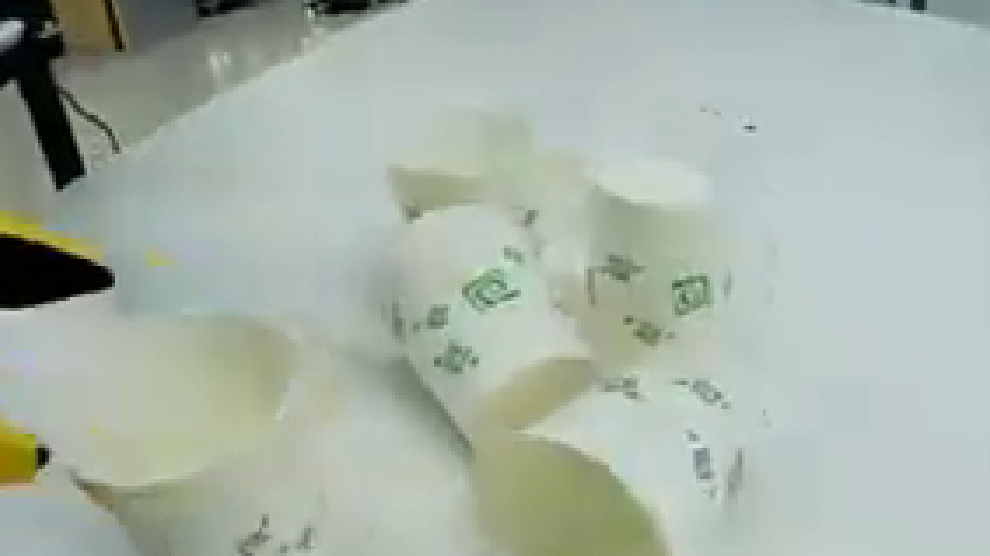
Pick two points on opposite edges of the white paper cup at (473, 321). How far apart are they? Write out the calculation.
True size ≈ 5.8 cm
Opposite edges: (406, 357), (545, 283)
Size in the image = √((545 - 406)² + (357 - 283)²) = 157 px
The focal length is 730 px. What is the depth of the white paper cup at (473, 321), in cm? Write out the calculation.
Distance from the camera = focal length · true size / size in the image = 730 · 5.8 / 157 = 27.0 cm
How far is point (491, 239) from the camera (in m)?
0.279
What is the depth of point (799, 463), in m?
0.252
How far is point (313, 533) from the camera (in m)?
0.214
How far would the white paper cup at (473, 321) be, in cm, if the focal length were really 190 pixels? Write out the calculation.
Distance from the camera = focal length · true size / size in the image = 190 · 5.8 / 157 = 7.0 cm
